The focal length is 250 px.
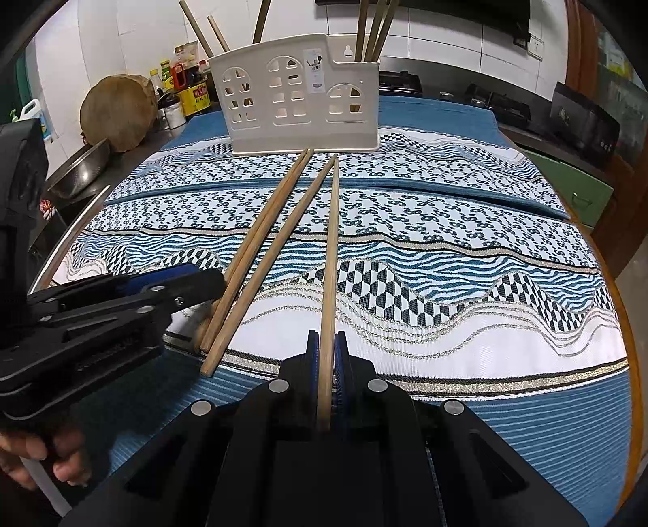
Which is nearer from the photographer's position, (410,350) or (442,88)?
(410,350)

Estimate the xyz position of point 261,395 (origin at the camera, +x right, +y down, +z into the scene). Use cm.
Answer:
(-2.0, 3.9, 7.3)

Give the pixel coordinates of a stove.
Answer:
(485, 101)

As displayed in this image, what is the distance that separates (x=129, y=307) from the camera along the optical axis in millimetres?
85

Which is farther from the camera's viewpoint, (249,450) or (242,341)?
(242,341)

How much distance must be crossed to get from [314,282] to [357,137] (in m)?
0.190

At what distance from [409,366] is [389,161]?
0.201 metres

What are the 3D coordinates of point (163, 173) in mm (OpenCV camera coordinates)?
(-233, -149, 288)

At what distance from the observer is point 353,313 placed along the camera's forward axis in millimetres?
142

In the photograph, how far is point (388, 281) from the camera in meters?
0.150

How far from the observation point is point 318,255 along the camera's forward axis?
0.561 ft

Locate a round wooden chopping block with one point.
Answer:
[117,114]

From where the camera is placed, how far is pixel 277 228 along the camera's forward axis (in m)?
0.192

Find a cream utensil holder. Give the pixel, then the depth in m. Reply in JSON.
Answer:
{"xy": [299, 93], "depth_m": 0.212}

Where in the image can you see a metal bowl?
[81,166]

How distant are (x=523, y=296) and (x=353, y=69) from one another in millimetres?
251

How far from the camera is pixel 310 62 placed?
0.181 meters

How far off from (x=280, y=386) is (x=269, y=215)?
14.5cm

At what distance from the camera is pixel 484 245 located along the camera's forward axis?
162mm

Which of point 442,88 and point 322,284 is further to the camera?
point 442,88

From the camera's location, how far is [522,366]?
0.105 m
